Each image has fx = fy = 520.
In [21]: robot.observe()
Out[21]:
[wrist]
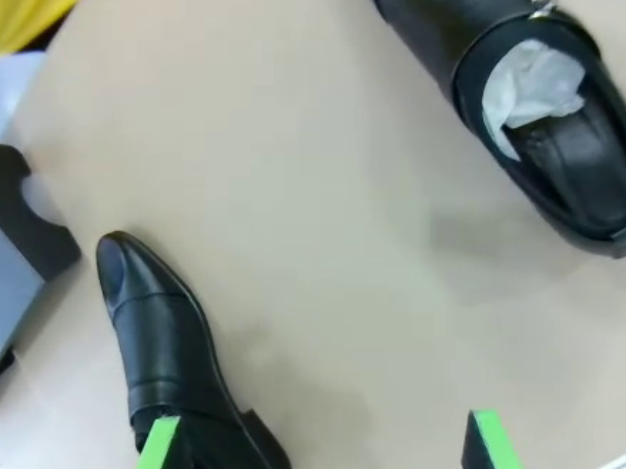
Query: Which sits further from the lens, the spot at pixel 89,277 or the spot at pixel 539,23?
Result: It's the spot at pixel 89,277.
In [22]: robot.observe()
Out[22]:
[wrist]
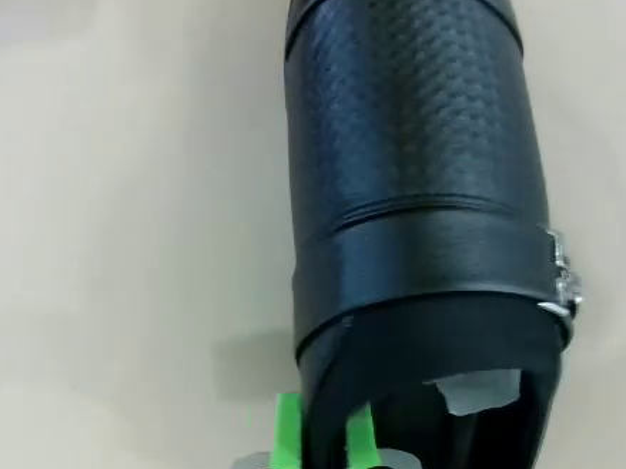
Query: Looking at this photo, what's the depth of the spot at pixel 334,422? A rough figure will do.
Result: The spot at pixel 334,422 sits about 0.11 m away.
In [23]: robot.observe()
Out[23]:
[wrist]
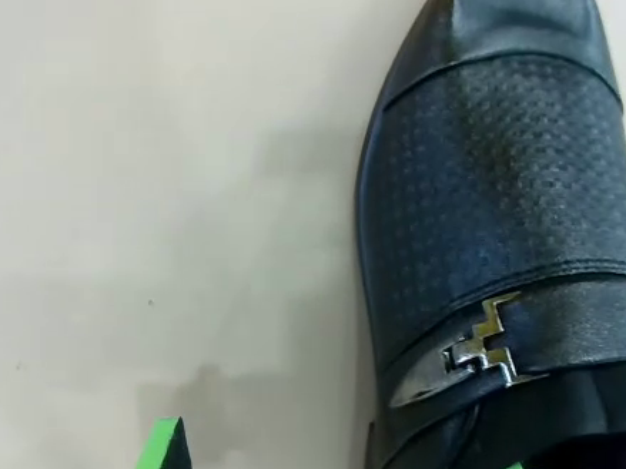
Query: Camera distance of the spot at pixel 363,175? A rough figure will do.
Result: It's 0.18 m away.
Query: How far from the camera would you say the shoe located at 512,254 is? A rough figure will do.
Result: I'd say 0.13 m.
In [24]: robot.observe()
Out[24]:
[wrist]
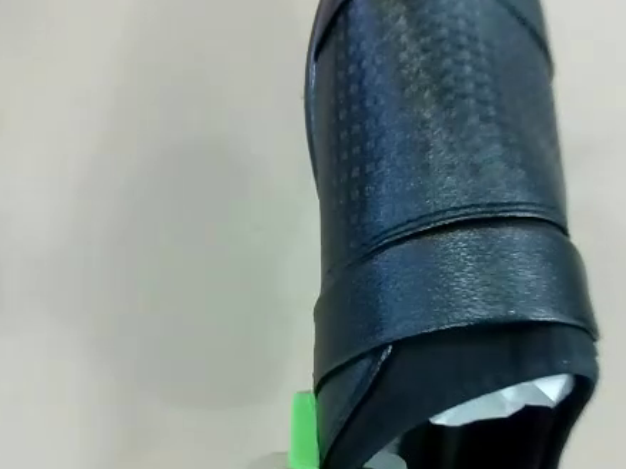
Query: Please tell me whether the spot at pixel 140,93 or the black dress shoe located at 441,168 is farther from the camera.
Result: The spot at pixel 140,93 is the farther one.
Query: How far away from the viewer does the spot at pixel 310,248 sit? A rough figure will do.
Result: About 0.29 m.
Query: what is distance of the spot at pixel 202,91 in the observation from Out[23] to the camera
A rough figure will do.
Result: The depth is 0.18 m.
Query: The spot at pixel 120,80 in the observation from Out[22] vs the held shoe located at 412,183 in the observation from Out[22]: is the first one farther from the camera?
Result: yep
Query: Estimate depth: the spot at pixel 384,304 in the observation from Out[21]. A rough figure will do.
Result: 0.36 m or so.
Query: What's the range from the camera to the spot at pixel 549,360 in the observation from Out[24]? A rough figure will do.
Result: I'd say 0.09 m.
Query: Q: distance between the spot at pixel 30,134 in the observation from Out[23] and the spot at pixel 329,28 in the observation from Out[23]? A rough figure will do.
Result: Roughly 0.12 m.
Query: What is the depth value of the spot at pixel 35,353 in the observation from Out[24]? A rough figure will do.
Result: That's 0.33 m.
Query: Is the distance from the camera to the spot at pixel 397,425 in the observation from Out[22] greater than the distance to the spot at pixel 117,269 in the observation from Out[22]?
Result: nope
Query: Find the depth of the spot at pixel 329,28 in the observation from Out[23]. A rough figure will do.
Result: Approximately 0.18 m.
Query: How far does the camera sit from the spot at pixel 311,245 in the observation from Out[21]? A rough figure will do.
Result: Close to 0.38 m.
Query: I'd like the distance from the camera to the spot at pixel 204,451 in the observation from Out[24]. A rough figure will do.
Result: Its depth is about 0.32 m.
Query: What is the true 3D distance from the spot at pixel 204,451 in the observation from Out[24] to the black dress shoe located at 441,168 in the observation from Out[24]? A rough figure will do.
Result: 0.28 m
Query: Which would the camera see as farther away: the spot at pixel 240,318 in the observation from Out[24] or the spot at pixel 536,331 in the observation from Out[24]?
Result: The spot at pixel 240,318 in the observation from Out[24] is the more distant one.
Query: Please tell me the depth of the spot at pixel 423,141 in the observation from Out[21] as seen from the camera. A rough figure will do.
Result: Looks like 0.33 m.
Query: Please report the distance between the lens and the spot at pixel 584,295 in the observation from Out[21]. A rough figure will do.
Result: About 0.30 m from the camera.
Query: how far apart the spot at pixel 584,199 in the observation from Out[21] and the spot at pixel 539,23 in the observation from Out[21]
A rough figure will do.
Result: Around 0.10 m, point to point.
